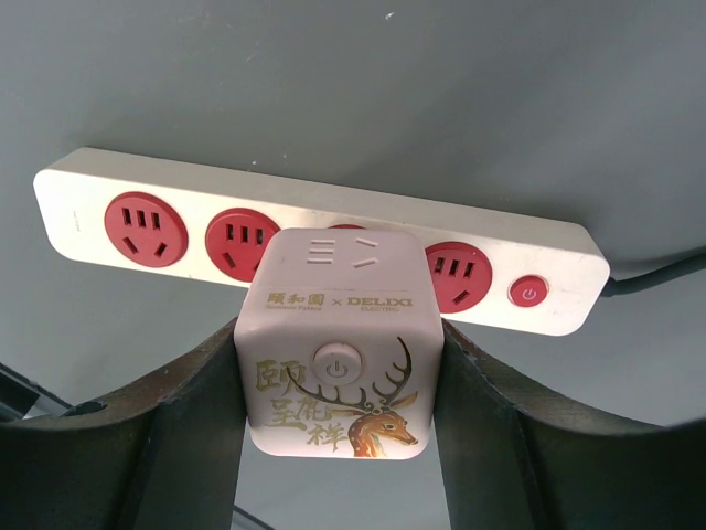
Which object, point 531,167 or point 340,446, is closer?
point 340,446

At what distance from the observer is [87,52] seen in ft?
0.584

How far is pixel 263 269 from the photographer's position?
0.137m

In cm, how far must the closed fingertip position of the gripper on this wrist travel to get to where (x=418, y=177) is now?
8.4

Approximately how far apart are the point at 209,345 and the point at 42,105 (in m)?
0.158

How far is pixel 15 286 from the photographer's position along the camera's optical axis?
254mm

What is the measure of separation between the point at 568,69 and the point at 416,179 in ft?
0.238

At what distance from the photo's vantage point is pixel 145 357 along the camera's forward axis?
0.277m

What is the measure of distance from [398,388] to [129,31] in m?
0.173

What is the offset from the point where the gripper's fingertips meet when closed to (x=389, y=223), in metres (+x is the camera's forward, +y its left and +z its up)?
(0.030, -0.019, 0.039)

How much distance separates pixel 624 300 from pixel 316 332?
18.3 cm

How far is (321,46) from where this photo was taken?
6.67 inches

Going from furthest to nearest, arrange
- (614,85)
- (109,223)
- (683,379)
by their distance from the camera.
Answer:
1. (683,379)
2. (109,223)
3. (614,85)

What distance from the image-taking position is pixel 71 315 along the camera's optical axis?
26.2 cm

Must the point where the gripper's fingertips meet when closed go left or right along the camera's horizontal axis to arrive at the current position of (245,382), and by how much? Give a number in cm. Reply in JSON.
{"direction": "left", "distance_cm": 2.7}

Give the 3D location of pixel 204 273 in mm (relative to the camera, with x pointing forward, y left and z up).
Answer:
(198, 68, -2)

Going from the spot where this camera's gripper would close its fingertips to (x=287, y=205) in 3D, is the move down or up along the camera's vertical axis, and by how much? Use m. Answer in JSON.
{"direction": "up", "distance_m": 0.046}

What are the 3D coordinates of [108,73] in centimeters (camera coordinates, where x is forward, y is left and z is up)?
(18.2, 10.4, 8.3)

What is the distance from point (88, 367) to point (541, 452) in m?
0.307

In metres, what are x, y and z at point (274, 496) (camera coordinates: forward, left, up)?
(0.356, 0.065, -0.188)

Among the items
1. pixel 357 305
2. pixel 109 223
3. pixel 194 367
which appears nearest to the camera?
pixel 194 367

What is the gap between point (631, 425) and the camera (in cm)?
6.6

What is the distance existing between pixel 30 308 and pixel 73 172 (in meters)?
0.134

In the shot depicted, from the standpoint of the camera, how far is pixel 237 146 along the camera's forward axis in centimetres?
19.4

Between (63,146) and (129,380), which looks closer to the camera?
(63,146)

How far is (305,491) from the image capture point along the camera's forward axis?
348 millimetres

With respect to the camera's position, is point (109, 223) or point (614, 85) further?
point (109, 223)
